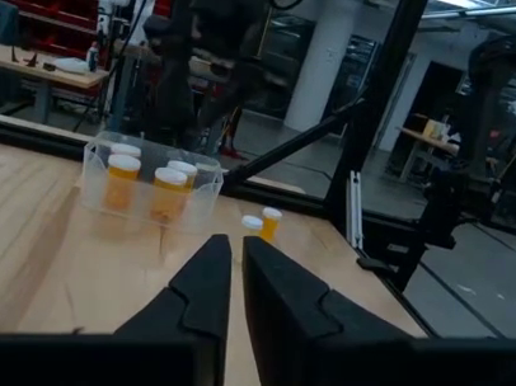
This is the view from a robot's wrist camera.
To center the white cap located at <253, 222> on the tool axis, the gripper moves 5.2 centimetres right and 16.5 centimetres down.
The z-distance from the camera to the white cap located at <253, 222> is 52.5 centimetres.
